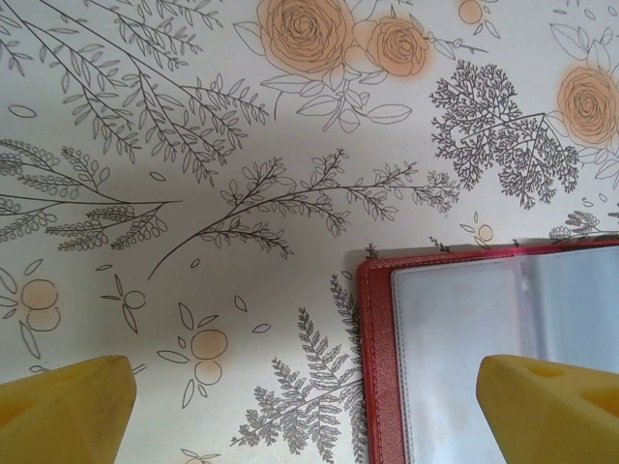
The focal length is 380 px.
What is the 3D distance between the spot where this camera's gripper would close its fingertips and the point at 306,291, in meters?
0.05

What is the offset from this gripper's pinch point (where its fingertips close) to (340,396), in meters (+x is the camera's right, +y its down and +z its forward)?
(0.009, 0.030, 0.054)

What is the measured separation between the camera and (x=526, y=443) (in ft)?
0.26

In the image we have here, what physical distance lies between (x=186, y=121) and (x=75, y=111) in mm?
37

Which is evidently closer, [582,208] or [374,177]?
[374,177]

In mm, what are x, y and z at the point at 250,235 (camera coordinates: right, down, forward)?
(-23, 1, 142)

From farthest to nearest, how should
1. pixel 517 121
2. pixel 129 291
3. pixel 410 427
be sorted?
1. pixel 517 121
2. pixel 410 427
3. pixel 129 291

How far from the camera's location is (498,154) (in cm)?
17.2

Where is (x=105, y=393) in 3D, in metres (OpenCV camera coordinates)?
(-0.043, 0.033, 0.077)

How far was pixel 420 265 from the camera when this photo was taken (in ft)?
0.51

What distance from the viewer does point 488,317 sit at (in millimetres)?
162

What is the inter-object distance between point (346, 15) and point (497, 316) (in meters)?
0.14

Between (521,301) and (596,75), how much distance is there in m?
0.12

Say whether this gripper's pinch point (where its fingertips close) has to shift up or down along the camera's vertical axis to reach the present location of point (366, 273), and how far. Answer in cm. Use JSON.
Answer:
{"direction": "up", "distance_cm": 1.9}

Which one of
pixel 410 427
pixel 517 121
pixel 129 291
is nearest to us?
pixel 129 291

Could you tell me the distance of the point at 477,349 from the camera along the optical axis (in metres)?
0.16

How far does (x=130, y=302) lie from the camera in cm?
13.1

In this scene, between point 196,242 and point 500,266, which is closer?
point 196,242

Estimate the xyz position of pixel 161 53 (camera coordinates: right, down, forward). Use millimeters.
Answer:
(-56, -66, 138)

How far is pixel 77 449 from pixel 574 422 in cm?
9.0

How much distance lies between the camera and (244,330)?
0.14 metres

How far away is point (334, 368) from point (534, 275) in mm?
102

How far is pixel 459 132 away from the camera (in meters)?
0.17

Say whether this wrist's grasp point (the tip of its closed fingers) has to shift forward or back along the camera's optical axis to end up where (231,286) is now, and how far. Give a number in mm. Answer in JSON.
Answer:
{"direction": "forward", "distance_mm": 46}

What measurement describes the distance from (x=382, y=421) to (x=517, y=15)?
0.20 meters

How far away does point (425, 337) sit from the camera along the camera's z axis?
0.15 m

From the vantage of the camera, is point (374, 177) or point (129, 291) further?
point (374, 177)
